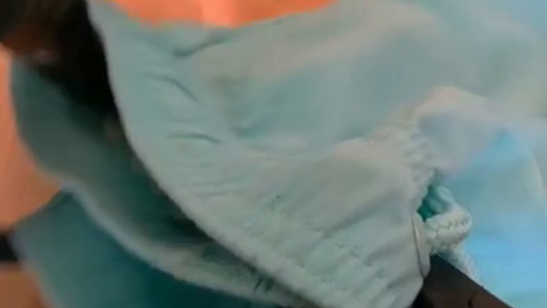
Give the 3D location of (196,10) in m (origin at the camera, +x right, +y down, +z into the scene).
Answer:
(-0.048, -0.092, 0.307)

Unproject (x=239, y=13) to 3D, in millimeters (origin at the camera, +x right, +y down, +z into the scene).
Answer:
(-21, -91, 307)

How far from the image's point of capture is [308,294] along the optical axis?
0.226 feet

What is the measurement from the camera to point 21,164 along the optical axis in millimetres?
233

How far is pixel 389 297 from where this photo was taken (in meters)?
0.068

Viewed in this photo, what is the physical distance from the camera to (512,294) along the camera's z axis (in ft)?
0.565

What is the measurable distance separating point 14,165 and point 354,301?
0.704 ft

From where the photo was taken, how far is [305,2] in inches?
12.47

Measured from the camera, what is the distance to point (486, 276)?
17.1cm

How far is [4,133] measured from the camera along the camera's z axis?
244mm

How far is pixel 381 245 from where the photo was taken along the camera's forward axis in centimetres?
7.7

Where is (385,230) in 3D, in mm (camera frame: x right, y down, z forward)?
(20, 14, 79)

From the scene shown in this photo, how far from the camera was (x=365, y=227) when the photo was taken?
80 mm
